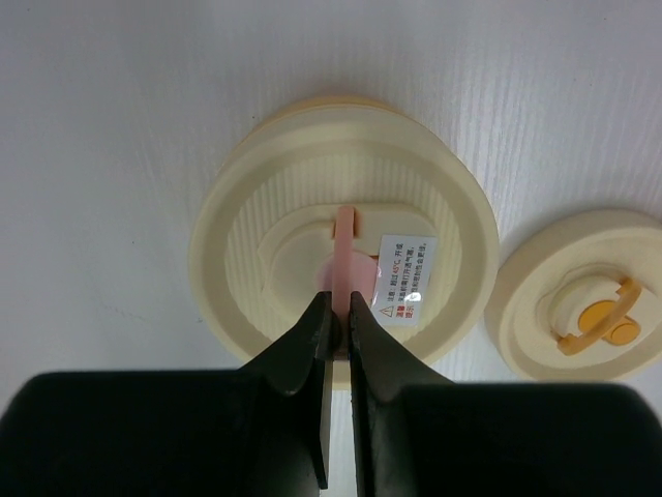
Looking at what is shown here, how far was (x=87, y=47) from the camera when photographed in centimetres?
16.9

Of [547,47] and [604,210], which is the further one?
[604,210]

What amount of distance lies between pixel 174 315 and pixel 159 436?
22.2 cm

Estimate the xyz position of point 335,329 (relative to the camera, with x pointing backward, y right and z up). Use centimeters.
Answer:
(-11.2, 0.0, -2.2)

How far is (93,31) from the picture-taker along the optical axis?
0.167m

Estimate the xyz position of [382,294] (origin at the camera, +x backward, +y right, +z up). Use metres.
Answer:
(-0.156, 0.018, -0.017)

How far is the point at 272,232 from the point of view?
146mm

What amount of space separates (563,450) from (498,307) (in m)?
0.213

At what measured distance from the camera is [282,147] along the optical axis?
132 mm

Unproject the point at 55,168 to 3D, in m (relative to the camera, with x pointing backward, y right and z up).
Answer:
(-0.193, -0.136, 0.039)

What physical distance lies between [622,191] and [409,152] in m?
0.146

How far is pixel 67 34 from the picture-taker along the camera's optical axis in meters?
0.167

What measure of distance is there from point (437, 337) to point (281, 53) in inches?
5.41

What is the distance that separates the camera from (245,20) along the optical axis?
0.548 feet

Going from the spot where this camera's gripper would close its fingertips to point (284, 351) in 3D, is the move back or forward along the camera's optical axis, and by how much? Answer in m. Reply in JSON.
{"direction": "back", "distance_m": 0.060}

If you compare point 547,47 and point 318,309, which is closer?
point 318,309

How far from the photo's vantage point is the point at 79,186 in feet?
0.649

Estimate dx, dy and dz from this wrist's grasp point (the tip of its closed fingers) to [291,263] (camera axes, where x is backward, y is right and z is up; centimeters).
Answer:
(0.0, -1.8, 1.4)

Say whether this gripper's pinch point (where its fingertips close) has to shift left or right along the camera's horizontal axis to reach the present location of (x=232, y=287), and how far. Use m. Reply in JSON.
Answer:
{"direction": "left", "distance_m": 0.041}

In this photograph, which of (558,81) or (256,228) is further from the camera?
(558,81)

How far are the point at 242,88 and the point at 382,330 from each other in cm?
13.2

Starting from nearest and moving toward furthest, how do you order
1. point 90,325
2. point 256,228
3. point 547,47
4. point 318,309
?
point 318,309, point 256,228, point 547,47, point 90,325

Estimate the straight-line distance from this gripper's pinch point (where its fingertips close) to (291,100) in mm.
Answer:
95

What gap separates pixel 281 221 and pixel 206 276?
0.036m

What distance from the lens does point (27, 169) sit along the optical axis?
19.3 cm

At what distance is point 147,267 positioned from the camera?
0.221 metres

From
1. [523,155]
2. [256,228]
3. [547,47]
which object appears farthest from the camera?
[523,155]
